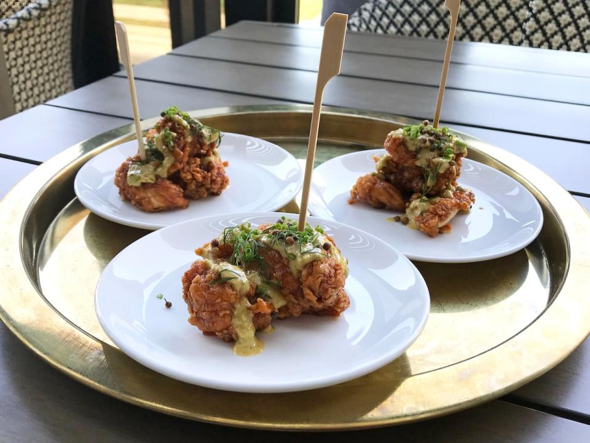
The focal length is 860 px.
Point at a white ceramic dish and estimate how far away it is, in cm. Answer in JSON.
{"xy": [291, 338], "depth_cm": 43.4}
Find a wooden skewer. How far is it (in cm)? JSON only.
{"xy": [322, 79], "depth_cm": 42.2}
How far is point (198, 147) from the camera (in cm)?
59.0
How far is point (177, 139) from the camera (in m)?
0.574
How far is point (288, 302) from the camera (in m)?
0.443
